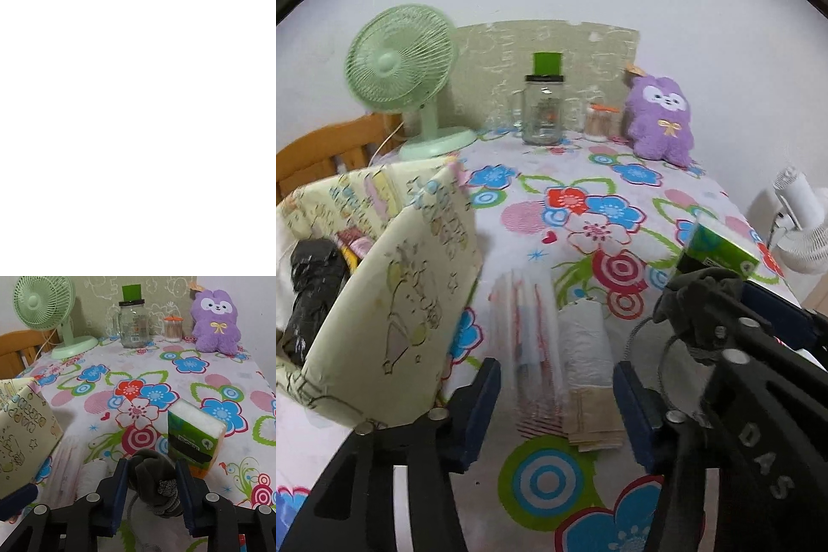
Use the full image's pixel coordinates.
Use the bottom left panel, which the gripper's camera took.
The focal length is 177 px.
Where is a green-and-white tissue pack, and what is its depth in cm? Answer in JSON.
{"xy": [193, 435], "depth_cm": 14.4}
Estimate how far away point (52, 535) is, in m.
0.06
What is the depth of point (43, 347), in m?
0.62
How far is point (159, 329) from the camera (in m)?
0.55
